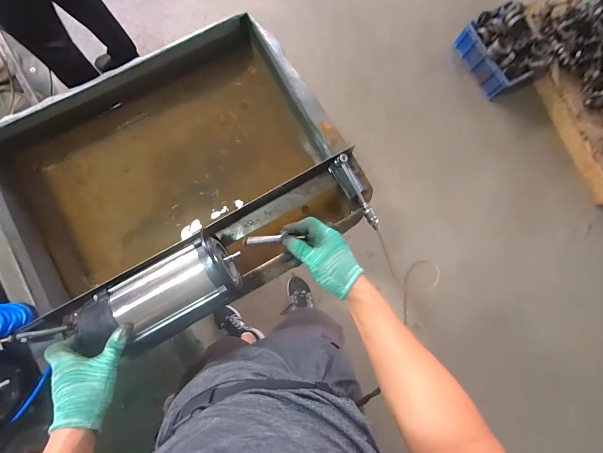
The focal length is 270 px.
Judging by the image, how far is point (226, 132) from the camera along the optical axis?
0.783 metres

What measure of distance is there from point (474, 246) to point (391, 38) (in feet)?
3.760

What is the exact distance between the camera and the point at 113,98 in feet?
2.168

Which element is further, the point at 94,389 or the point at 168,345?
the point at 168,345

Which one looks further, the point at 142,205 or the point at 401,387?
the point at 142,205

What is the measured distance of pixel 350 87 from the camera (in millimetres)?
1375

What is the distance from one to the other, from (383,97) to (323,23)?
0.524 meters

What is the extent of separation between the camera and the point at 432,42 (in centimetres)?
141.5

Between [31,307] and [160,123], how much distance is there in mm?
511

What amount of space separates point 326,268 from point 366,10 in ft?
5.248

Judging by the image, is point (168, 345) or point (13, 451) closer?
point (13, 451)

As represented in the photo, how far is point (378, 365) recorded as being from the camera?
0.380m

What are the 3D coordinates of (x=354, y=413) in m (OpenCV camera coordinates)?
(0.067, 0.236, 0.350)

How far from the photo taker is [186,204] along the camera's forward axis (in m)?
0.756

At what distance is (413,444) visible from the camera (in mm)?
338

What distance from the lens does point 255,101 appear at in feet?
2.612

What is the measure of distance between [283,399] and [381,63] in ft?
4.935

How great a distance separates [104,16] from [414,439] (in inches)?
66.31

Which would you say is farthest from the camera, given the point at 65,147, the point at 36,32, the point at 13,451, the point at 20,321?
the point at 36,32

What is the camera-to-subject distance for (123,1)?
1.416 metres

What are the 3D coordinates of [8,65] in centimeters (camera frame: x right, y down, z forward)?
(-137.1, -75.2, 122.5)

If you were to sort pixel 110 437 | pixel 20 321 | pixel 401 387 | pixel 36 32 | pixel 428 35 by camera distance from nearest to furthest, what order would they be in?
pixel 401 387 < pixel 20 321 < pixel 36 32 < pixel 110 437 < pixel 428 35

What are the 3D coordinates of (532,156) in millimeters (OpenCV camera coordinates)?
(1227, -376, 1486)
